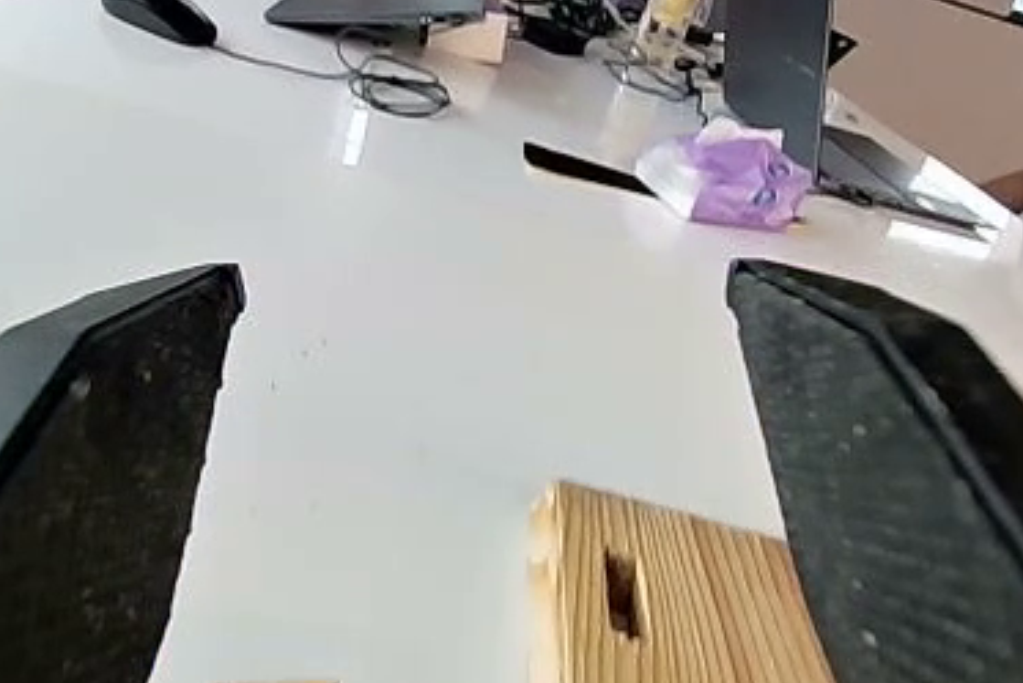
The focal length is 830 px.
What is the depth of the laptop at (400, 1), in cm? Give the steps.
Physical span ≈ 22.6 cm
Endpoints: (281, 1), (484, 1)
Span in the image = 484 - 281 = 203 px
Depth = focal length × physical span / span in the image = 830 × 22.6 / 203 = 92.4 cm
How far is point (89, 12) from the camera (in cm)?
72.6
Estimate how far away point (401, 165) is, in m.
0.622
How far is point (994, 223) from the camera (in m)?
0.987
